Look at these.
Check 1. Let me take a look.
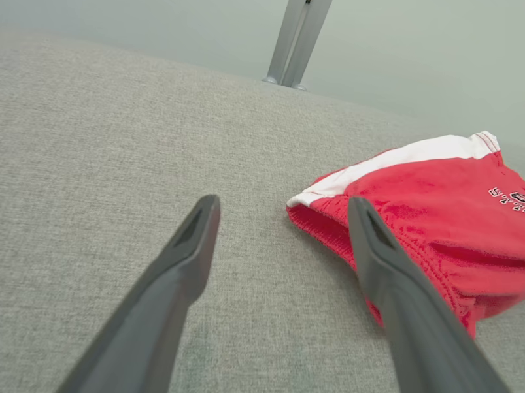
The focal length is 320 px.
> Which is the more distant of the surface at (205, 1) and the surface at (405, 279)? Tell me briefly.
My answer is the surface at (205, 1).
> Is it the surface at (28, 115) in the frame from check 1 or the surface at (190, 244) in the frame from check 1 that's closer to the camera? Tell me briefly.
Pretty sure it's the surface at (190, 244) in the frame from check 1.
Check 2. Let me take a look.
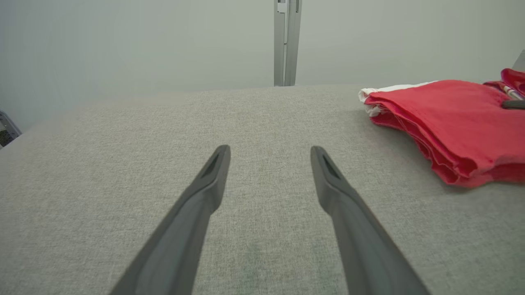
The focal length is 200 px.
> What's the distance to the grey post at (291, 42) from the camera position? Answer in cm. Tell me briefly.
Depth: 64.0 centimeters.
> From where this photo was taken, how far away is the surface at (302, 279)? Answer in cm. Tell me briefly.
Approximately 13.4 centimeters.
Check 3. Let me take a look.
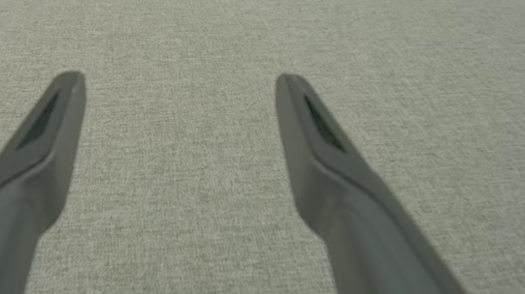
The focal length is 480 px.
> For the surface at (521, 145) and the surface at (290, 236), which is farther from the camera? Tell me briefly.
The surface at (521, 145) is more distant.
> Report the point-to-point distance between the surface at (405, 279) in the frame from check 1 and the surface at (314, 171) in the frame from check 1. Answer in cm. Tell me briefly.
The distance is about 19.0 centimeters.
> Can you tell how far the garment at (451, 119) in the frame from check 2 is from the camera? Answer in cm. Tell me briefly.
I'd estimate 19.2 centimeters.
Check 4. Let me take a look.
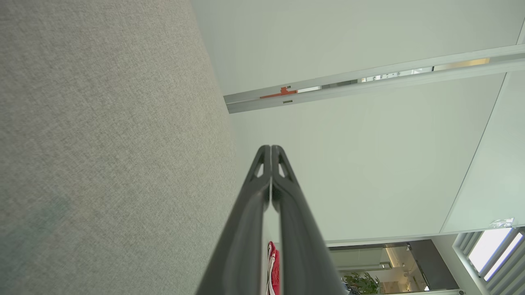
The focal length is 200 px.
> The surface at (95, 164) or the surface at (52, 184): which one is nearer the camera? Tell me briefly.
Going with the surface at (52, 184).
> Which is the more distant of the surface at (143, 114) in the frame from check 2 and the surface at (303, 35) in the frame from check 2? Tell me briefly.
The surface at (303, 35) in the frame from check 2 is the more distant one.
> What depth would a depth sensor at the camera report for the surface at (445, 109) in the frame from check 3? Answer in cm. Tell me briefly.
About 27.9 centimeters.
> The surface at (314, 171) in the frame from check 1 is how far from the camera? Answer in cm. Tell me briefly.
It's 26.3 centimeters away.
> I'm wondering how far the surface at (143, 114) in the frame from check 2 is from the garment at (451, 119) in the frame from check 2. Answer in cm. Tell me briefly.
Roughly 40.0 centimeters in a straight line.
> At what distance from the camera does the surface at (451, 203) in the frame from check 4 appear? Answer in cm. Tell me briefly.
That's 96.1 centimeters.
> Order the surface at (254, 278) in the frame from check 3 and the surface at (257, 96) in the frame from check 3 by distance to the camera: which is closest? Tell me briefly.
The surface at (254, 278) in the frame from check 3, I think.
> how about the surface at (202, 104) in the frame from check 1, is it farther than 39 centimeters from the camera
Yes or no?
no
